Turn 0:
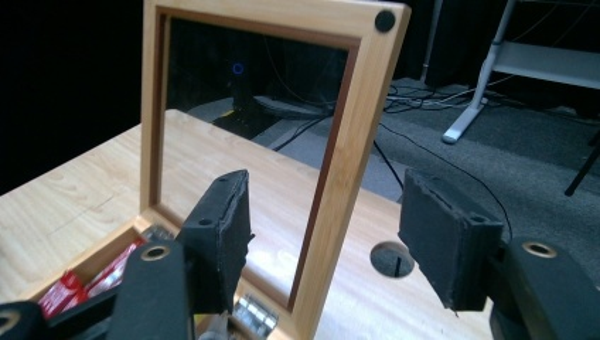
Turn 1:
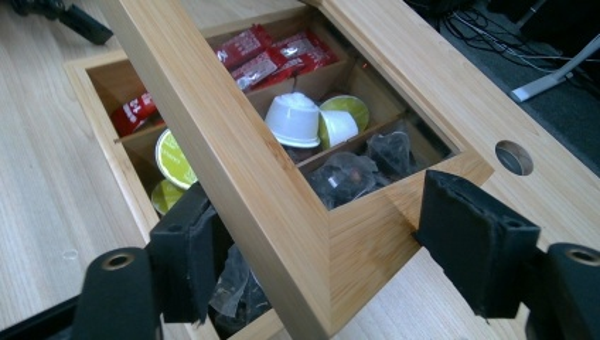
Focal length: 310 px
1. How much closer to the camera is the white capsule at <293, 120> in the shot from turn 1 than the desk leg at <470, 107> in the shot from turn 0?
144.9 cm
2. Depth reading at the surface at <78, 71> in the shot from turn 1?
21.4 cm
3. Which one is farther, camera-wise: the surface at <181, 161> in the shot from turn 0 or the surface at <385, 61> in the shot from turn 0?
the surface at <181, 161> in the shot from turn 0
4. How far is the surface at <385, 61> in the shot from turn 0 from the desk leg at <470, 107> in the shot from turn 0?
179.8 cm
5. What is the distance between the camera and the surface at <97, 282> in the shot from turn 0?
29.4 cm
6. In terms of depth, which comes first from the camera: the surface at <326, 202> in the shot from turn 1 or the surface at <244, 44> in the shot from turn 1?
the surface at <326, 202> in the shot from turn 1
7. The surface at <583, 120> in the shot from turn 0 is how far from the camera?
159.8 cm
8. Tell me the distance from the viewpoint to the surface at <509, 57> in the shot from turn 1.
163.3 cm
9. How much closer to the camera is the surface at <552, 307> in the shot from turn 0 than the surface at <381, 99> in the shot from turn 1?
22.4 cm
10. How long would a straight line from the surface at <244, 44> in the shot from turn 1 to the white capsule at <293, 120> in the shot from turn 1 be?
8.4 cm
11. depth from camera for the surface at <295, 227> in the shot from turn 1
7.7 cm
